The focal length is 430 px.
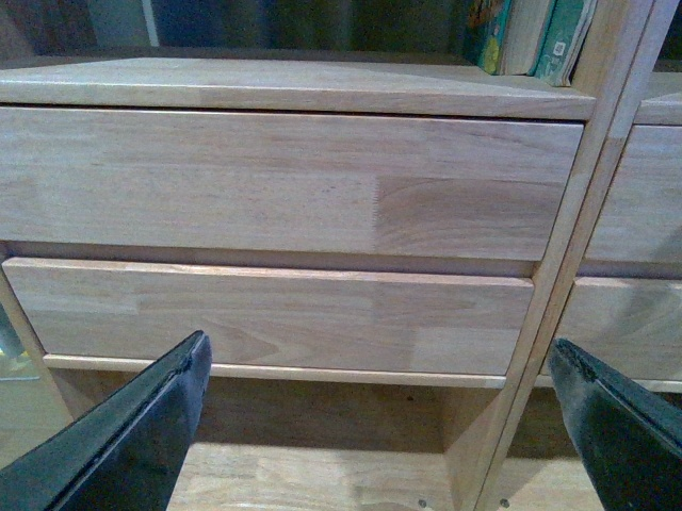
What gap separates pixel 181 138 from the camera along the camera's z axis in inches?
14.18

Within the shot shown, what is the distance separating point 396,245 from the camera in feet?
1.34

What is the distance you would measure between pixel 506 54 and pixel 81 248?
472 mm

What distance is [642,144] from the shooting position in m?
0.35

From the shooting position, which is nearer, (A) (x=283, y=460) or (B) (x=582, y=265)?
(B) (x=582, y=265)

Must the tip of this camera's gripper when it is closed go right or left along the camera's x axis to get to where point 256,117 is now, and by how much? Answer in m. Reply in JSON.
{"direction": "left", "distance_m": 0.078}

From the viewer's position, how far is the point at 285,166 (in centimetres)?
37.0

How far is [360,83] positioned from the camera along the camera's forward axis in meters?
0.37

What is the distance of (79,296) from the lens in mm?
458

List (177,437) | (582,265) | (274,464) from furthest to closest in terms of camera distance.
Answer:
(274,464), (582,265), (177,437)

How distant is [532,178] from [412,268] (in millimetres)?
139

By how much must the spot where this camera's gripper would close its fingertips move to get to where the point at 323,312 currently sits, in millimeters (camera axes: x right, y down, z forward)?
(-27, 33, 354)

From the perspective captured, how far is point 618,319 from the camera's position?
451 mm

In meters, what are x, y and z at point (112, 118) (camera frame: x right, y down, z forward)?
(-0.191, -0.120, 0.354)

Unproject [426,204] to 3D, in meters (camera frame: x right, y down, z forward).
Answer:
(0.078, -0.051, 0.385)

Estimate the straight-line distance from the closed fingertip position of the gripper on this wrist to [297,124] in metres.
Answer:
0.29

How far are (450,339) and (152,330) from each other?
13.18 inches

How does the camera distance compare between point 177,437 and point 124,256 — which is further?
point 124,256

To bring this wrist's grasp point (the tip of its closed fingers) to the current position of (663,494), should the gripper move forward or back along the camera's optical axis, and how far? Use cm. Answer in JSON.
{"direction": "back", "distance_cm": 3.1}

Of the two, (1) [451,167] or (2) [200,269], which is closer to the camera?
(1) [451,167]

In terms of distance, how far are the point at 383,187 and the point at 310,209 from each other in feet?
0.23

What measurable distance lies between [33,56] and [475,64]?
0.51m

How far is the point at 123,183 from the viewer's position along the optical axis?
0.39m

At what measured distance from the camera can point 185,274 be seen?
436 millimetres

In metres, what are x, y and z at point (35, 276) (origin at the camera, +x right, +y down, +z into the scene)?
(-0.323, 0.016, 0.446)

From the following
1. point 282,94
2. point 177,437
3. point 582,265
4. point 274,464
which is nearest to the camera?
point 177,437

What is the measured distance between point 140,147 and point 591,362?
377 mm
